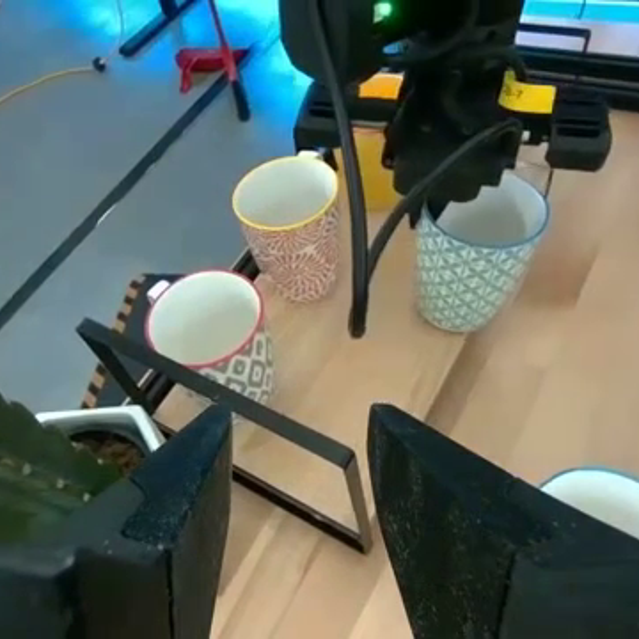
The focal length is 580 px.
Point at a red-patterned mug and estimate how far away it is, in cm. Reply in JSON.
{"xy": [284, 196], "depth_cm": 48.5}
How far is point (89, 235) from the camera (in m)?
2.178
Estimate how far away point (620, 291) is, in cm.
51.4
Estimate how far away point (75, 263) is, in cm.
209.8
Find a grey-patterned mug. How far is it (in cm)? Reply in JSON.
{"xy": [206, 329], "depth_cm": 42.3}
